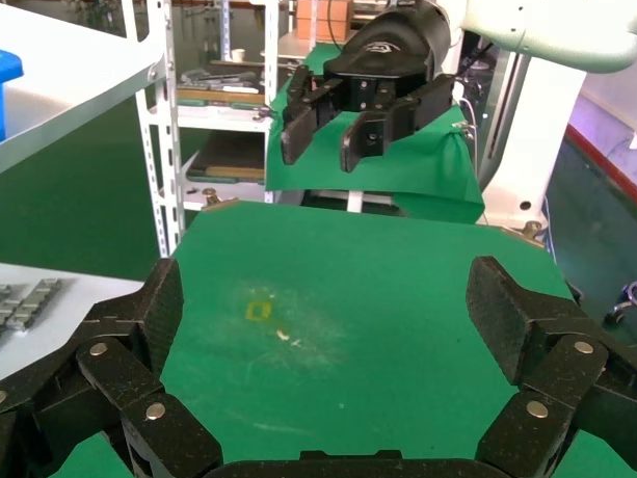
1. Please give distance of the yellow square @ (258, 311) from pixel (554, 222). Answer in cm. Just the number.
233.1
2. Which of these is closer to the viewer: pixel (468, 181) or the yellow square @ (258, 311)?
yellow square @ (258, 311)
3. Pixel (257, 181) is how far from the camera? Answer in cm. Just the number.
160.1
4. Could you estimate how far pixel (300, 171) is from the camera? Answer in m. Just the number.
1.287
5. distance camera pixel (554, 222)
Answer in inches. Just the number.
97.4
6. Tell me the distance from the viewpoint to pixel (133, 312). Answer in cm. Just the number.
12.0
